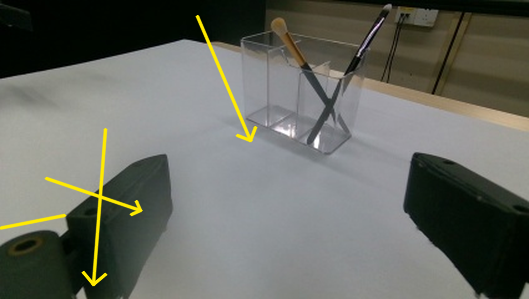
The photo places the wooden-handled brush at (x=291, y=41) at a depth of 24.2 cm.
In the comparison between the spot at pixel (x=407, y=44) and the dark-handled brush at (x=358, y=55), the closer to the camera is the dark-handled brush at (x=358, y=55).
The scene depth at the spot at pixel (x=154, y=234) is 7.1 cm.
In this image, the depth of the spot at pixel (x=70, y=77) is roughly 48.3 cm.
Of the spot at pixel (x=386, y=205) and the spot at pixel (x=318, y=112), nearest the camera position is the spot at pixel (x=386, y=205).
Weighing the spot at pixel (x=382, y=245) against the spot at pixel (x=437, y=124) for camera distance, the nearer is the spot at pixel (x=382, y=245).
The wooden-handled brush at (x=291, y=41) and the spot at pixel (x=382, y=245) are 18.3 cm apart.
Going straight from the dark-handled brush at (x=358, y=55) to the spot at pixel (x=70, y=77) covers 49.2 cm.
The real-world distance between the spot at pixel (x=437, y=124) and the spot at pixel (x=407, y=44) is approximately 120.9 cm.
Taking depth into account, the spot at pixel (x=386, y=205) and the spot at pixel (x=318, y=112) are 10.4 cm apart.
